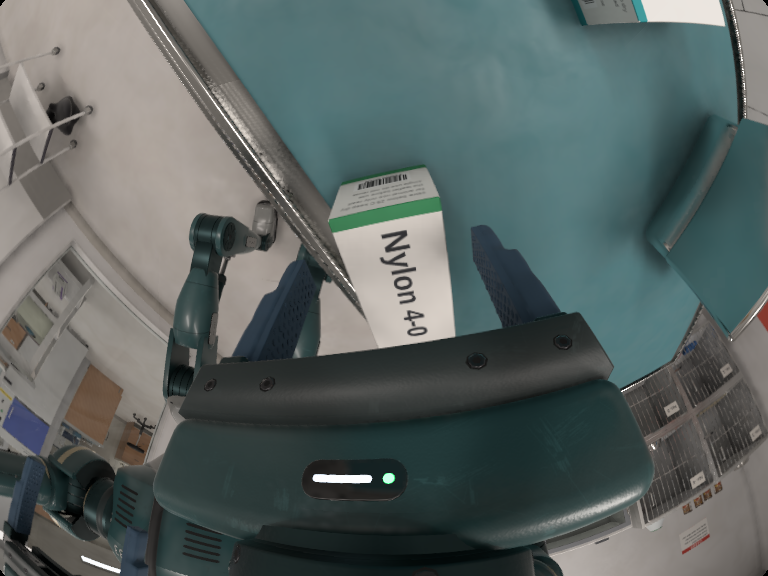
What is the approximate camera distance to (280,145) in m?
0.181

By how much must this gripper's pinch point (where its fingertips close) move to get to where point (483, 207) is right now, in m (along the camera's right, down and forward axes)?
(0.073, -0.045, 0.052)

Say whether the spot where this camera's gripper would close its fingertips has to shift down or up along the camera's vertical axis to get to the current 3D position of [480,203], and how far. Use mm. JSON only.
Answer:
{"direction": "up", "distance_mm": 48}

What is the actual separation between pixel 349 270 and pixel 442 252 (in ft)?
0.181

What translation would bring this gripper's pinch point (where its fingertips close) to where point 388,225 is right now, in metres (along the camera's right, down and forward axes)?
(0.000, -0.017, -0.003)

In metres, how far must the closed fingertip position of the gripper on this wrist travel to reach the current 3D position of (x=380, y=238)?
0.012

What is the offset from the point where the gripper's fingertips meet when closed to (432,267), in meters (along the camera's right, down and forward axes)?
(0.026, 0.004, 0.015)

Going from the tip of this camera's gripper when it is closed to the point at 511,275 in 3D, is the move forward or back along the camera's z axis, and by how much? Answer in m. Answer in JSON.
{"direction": "back", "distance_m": 0.053}

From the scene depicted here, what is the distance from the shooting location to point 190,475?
44 mm

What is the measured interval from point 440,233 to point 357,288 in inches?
2.42

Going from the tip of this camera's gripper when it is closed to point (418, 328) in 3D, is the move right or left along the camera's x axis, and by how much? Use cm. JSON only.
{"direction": "right", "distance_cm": 2.2}

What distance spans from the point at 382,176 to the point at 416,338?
0.118m

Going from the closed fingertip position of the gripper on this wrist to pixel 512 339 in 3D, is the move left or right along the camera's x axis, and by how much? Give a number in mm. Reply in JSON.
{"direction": "right", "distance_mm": 27}

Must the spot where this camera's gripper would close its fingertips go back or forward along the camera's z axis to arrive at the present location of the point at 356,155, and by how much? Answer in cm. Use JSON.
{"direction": "forward", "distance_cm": 2.7}

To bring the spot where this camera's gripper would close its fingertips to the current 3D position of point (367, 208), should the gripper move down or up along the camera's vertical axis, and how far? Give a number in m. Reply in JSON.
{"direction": "up", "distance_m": 0.026}

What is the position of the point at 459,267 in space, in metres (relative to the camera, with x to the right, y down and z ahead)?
(0.065, -0.018, 0.242)

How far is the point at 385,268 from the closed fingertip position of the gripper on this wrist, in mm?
16

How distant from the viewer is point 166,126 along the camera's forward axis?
76.7cm

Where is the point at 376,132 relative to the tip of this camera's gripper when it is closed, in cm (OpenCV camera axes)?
(-0.7, -8.6, 1.7)

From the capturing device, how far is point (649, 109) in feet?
0.424
